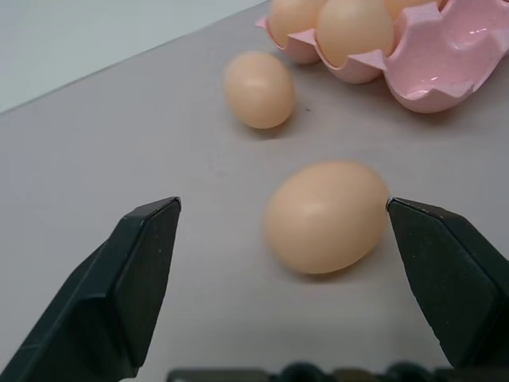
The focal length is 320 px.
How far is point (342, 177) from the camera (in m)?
0.10
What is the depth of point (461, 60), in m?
0.15
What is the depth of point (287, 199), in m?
0.11
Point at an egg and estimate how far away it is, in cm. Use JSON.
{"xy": [328, 218], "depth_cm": 10.0}
